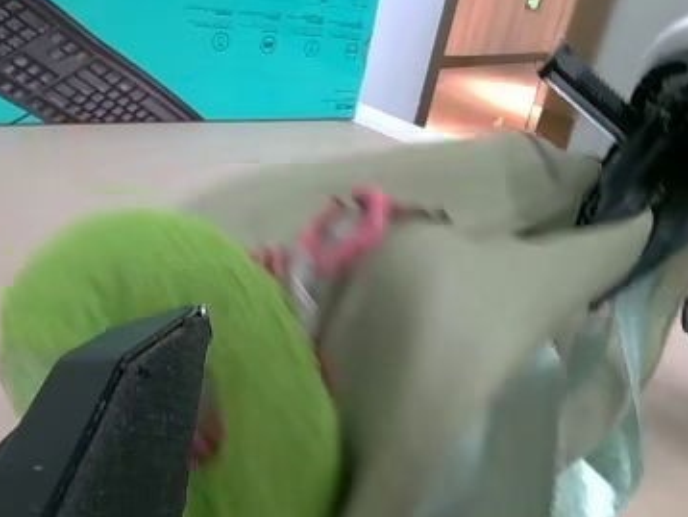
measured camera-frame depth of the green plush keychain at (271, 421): 0.114 m
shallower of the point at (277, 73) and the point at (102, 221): the point at (102, 221)
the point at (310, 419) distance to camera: 0.115 m
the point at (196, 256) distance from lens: 0.118 m
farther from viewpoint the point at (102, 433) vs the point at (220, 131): the point at (220, 131)
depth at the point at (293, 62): 0.788 m
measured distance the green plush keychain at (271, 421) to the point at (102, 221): 0.042 m
